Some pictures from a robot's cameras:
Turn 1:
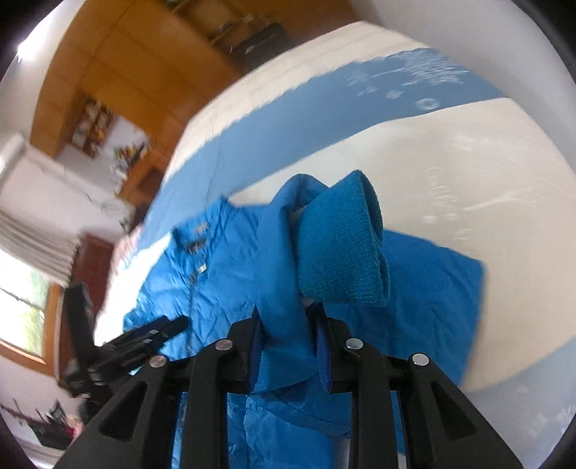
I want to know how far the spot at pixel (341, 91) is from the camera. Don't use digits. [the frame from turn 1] Thirty-five centimetres
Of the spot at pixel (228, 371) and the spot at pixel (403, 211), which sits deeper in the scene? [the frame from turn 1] The spot at pixel (403, 211)
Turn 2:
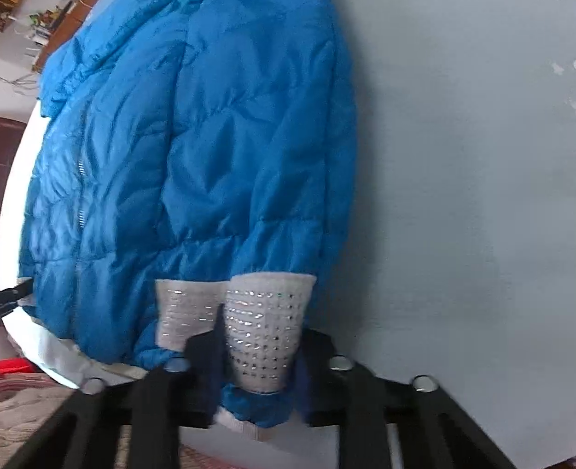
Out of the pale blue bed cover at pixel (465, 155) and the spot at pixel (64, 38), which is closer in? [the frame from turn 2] The pale blue bed cover at pixel (465, 155)
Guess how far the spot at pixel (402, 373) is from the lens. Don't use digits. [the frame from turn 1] Six centimetres
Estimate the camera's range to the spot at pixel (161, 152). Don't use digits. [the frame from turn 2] Fifteen centimetres
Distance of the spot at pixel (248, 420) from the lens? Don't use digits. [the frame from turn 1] Eighteen centimetres
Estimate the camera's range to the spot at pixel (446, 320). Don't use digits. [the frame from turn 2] Eleven centimetres
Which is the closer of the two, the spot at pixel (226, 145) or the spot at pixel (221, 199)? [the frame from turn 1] The spot at pixel (221, 199)
